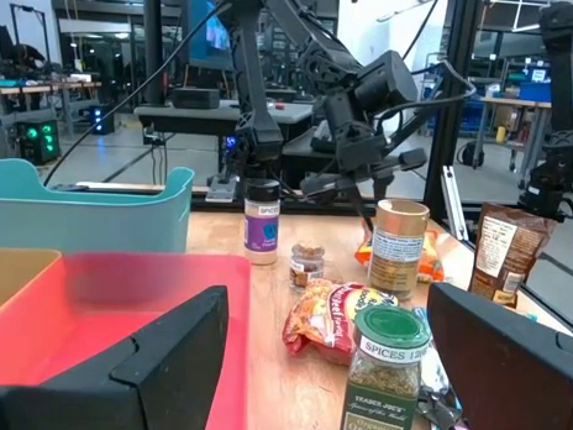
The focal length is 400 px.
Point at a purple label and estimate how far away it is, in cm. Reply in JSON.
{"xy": [258, 226], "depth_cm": 53.1}
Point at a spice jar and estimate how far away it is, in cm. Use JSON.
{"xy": [390, 334], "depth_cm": 21.9}
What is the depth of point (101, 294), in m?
0.406
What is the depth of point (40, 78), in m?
4.599
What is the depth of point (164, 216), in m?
0.416
